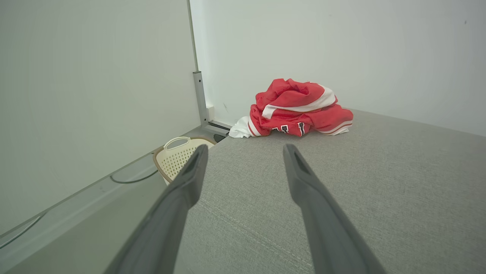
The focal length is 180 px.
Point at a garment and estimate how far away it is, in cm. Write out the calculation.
Position in the image: (296, 109)
Edge pixels: (289, 79), (291, 134)
Span in pixels = √((291 - 289)² + (134 - 79)²) = 55 px
Physical span ≈ 10.8 cm
Distance = focal length · physical span / span in pixels = 180 · 10.8 / 55 = 35.3 cm
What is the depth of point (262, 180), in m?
0.305
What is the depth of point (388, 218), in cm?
22.8
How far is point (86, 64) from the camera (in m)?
0.597
